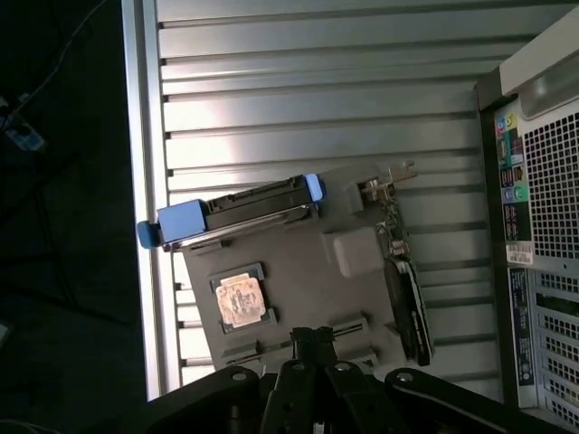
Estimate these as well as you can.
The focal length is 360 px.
> Distance of the spot at pixel (263, 13) relative to the spot at pixel (124, 236) (millimetres)? Use a full sentence.
The spot at pixel (124, 236) and the spot at pixel (263, 13) sit about 1006 millimetres from each other.
> Which sits further from the lens, the spot at pixel (469, 415) or the spot at pixel (65, 226)? Use a full sentence.
Out of the spot at pixel (65, 226) and the spot at pixel (469, 415), the one further from the camera is the spot at pixel (65, 226).
> Say the depth of the spot at pixel (263, 13). I need it in millimetres. Use a full sentence.
The camera is separated from the spot at pixel (263, 13) by 378 millimetres.
> Depth reading at the spot at pixel (49, 100) (millimetres)? Use a full sentence.
From the viewpoint of this photo, the spot at pixel (49, 100) is 1210 millimetres away.
> Measure how much further back the spot at pixel (124, 236) is relative to the spot at pixel (224, 234). I need it in millimetres. Use a full sentence.
Along the optical axis, the spot at pixel (124, 236) is offset behind the spot at pixel (224, 234) by 962 millimetres.
> The spot at pixel (65, 226) from the spot at pixel (469, 415), distance (millimetres)? Use a full sentence.
Measured in 3D, the distance from the spot at pixel (65, 226) to the spot at pixel (469, 415) is 1368 millimetres.
